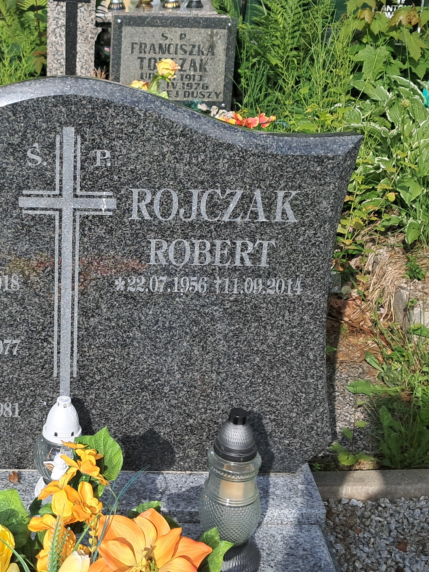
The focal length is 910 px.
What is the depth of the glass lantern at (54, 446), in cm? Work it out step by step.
Edge pixels: (72, 405), (34, 494)
True span ~ 19.5 cm
Apparent span = sqrt((72 - 34)**2 + (494 - 405)**2) = 97 px
Depth = focal length * true span / apparent span = 910 * 19.5 / 97 = 182.9 cm
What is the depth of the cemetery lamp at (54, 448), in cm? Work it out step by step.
Edge pixels: (72, 405), (34, 493)
True span ~ 19.4 cm
Apparent span = sqrt((72 - 34)**2 + (493 - 405)**2) = 96 px
Depth = focal length * true span / apparent span = 910 * 19.4 / 96 = 183.9 cm
